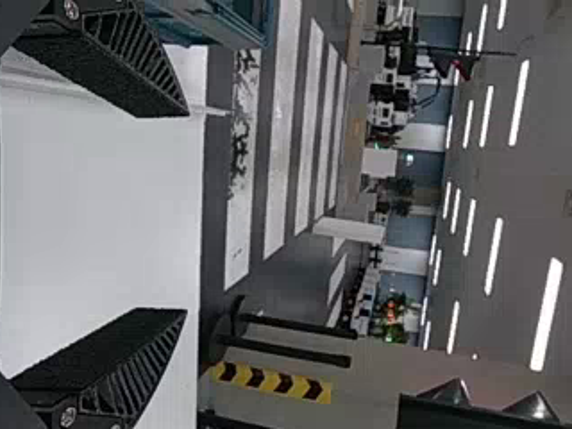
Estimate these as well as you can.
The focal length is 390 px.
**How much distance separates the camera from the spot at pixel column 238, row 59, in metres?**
2.42 m

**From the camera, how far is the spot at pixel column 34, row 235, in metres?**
0.37 m

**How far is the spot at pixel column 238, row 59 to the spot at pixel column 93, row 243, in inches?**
87 in

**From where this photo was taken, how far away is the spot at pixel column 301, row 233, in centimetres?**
451 cm

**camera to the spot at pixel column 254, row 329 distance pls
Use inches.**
125 in

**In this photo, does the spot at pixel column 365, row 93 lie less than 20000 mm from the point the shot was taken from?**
yes

